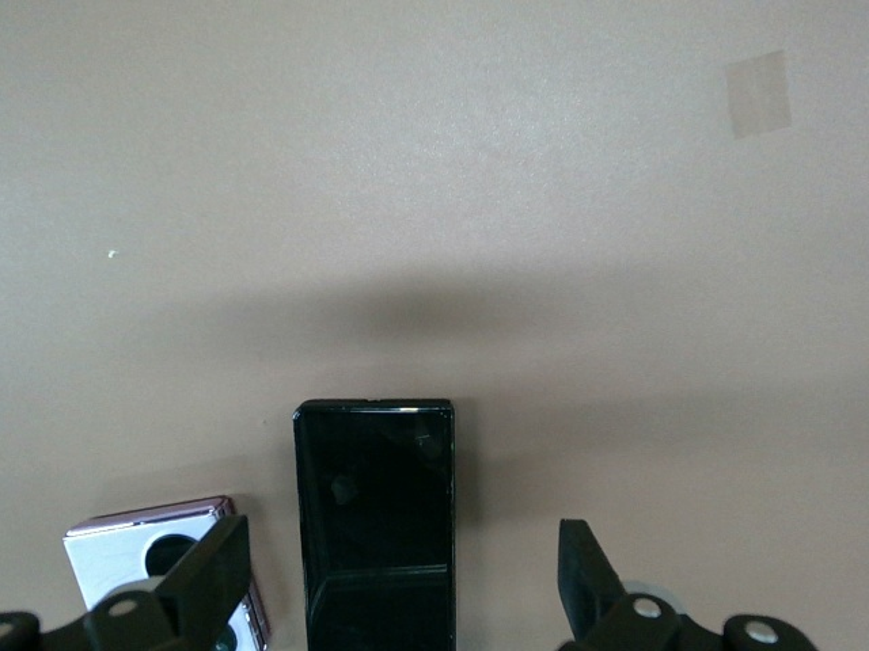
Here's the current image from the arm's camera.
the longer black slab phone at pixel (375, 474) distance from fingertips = 7.0 centimeters
